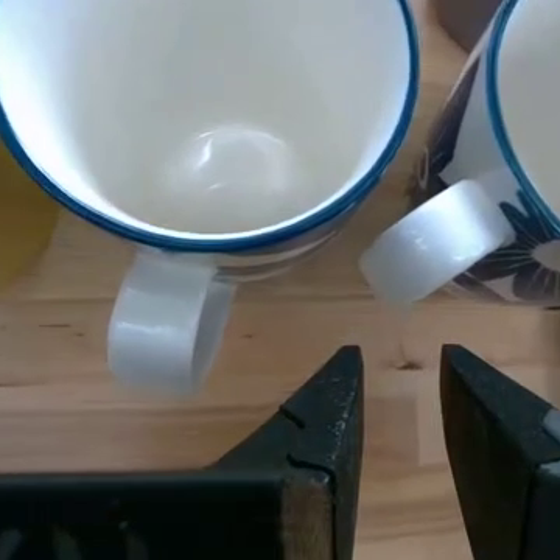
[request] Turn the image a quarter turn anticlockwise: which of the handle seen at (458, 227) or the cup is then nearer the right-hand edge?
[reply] the handle
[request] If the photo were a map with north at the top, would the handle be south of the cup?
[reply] yes
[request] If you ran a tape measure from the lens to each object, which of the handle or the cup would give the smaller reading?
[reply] the handle
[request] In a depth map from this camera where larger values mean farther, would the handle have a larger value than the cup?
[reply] no
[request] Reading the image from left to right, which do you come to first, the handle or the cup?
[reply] the cup
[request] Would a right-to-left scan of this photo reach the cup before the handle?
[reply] no
